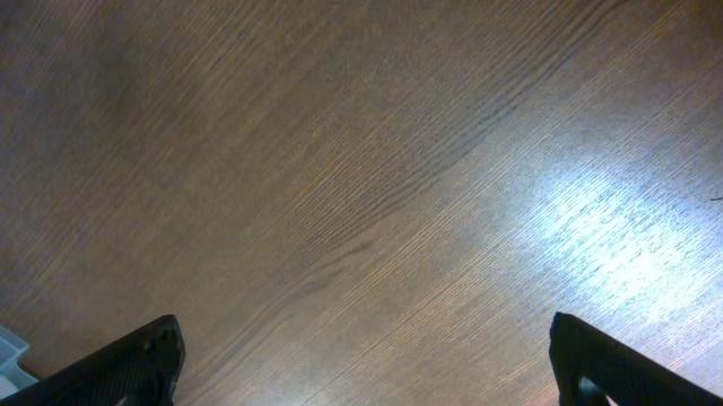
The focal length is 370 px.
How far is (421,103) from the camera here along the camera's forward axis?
281mm

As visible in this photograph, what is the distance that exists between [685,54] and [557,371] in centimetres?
30.2

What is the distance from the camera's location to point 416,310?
0.322m

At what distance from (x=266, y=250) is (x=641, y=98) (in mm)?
320

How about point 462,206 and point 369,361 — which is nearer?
point 462,206

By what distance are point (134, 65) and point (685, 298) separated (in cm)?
49.3

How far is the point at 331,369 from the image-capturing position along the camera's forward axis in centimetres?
33.9

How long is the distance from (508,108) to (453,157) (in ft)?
0.180

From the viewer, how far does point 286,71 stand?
0.278 m

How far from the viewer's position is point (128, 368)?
0.075 metres

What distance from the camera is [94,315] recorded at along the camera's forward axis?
0.331 meters

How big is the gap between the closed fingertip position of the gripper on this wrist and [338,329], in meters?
0.248

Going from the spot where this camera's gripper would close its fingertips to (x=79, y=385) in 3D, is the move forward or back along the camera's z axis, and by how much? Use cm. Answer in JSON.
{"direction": "back", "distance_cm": 3.1}

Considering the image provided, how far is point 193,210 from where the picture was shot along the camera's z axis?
30.5 cm

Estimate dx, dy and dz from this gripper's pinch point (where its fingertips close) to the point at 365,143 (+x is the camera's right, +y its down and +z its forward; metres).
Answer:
(0.006, -0.080, 0.194)

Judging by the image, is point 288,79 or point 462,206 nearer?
point 288,79

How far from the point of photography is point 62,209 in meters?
0.308

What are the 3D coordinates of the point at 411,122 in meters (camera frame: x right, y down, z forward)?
(0.042, -0.062, 0.284)

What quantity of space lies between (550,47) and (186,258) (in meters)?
0.337

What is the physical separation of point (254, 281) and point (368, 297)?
0.101m

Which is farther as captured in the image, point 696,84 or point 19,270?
point 19,270

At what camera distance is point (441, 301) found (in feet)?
1.049

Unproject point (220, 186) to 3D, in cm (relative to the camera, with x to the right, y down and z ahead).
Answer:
(-11.3, -1.2, 30.0)

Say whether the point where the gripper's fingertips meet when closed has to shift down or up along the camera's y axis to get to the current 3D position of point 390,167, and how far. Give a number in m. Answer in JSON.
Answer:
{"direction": "up", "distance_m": 0.062}

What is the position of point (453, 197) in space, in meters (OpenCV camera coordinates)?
(0.077, -0.003, 0.298)
